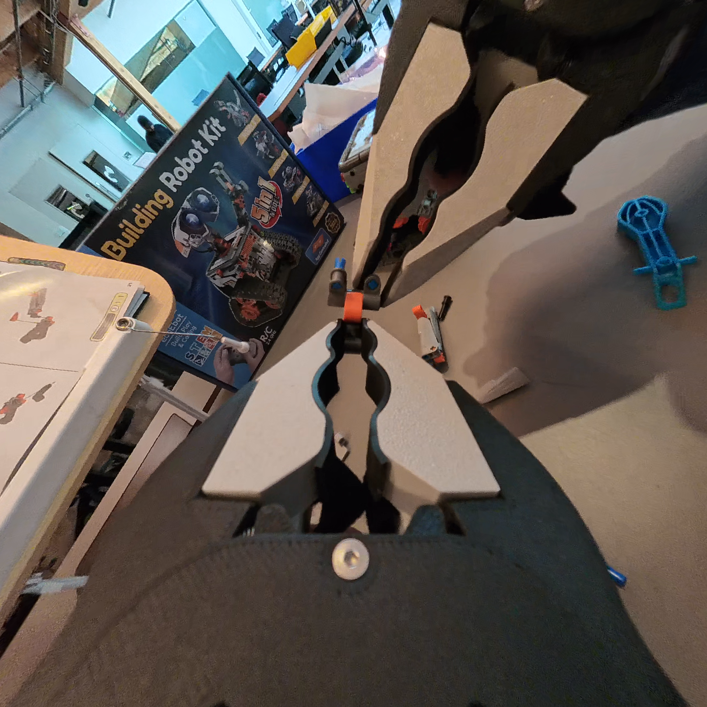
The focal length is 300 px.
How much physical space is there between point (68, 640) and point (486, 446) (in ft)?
0.271

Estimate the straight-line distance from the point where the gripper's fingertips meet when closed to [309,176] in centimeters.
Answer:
37.4

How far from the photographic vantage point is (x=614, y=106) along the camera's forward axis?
10.0cm

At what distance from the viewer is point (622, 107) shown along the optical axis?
0.099 meters

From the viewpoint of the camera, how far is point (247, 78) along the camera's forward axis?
3.252 meters

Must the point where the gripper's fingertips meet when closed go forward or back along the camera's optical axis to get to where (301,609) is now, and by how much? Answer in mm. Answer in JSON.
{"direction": "back", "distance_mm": 108}

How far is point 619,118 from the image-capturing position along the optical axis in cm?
10.0

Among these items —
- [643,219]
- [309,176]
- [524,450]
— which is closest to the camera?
[524,450]

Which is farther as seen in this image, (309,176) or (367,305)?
(309,176)

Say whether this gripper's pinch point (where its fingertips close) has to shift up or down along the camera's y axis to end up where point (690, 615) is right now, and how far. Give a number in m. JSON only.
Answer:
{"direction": "down", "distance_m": 0.127}

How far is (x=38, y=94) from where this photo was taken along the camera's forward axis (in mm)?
4874

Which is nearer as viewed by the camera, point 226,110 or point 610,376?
point 610,376

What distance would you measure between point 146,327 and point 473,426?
0.873 feet

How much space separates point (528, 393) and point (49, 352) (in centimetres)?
34.4

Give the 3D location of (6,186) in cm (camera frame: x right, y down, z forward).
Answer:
(-553.3, -265.9, 473.4)

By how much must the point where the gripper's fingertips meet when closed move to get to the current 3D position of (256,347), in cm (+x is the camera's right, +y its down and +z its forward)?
(-13.7, 0.7, 26.4)

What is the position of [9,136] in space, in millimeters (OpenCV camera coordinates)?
(-5453, -3450, 4706)

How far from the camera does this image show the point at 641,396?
0.171 meters

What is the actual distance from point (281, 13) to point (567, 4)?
7375 millimetres

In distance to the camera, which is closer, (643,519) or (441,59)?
(441,59)

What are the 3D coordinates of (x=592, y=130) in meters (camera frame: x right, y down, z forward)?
(0.082, -0.077, 0.102)

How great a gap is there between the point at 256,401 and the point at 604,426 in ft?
0.651

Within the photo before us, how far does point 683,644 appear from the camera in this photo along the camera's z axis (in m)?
0.124

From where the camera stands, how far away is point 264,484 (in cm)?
6.4

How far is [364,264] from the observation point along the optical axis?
0.137m

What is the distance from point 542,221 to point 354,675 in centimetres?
33.1

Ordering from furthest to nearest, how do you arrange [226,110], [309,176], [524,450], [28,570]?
[309,176] → [226,110] → [28,570] → [524,450]
